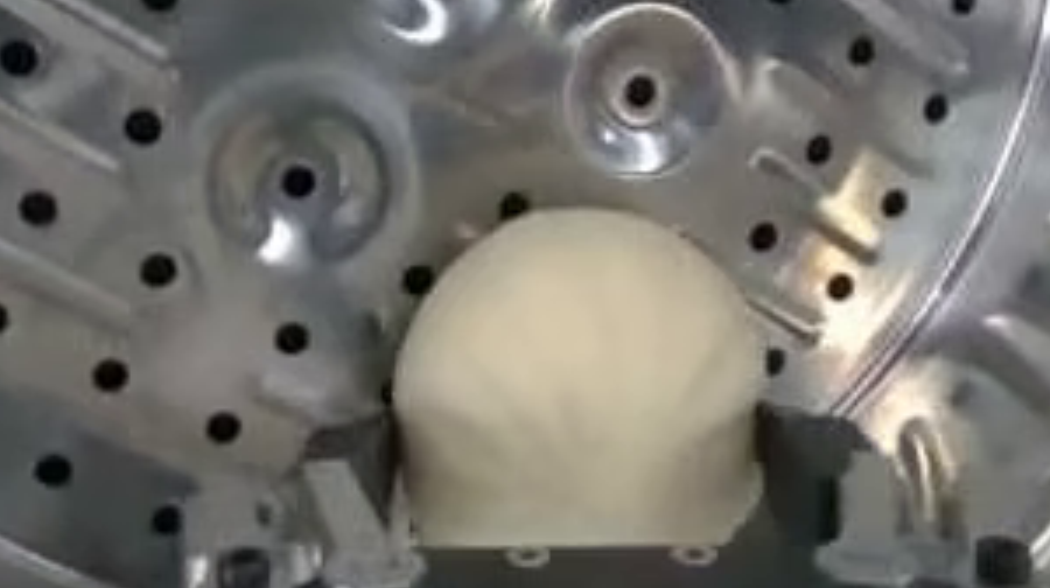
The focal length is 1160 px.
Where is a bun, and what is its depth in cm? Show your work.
Position in the image: (575, 369)
Edge pixels: (393, 376), (764, 384)
Size in the image = √((764 − 393)² + (384 − 376)²) = 371 px
True size ≈ 7.5 cm
Depth = focal length × true size / size in the image = 1160 × 7.5 / 371 = 23.5 cm
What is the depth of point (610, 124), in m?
0.23
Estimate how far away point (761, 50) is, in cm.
23.7
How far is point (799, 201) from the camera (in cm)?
24.6
